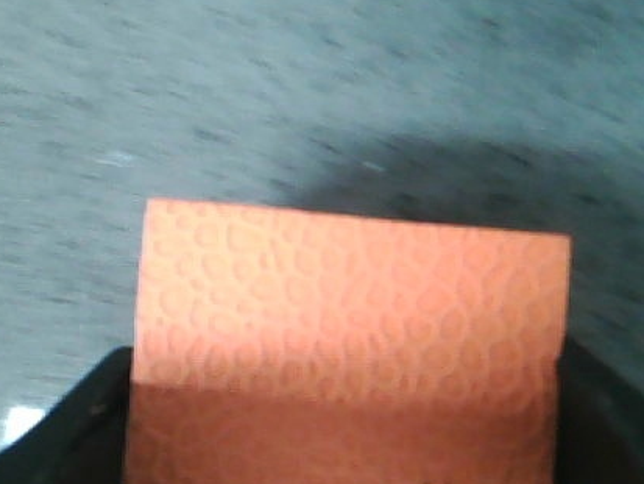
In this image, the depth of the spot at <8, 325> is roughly 20 cm.
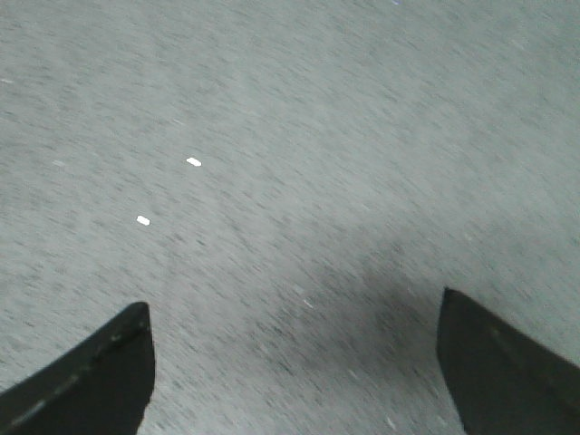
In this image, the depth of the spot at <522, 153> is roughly 34 cm.
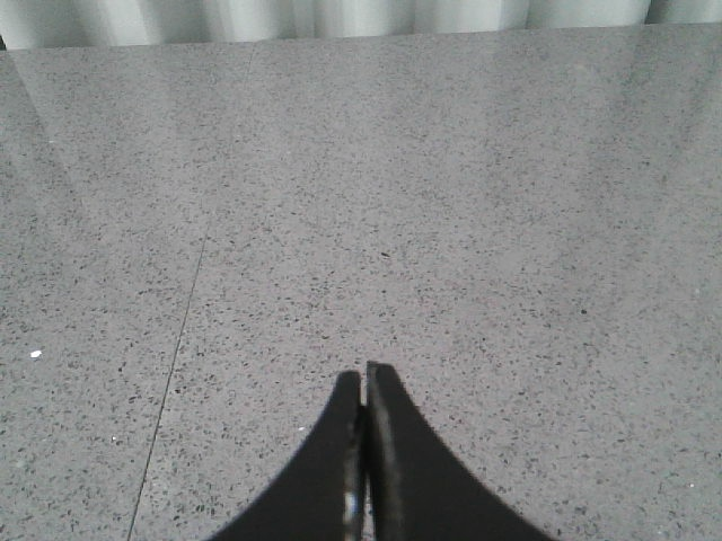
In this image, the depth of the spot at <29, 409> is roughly 29 cm.
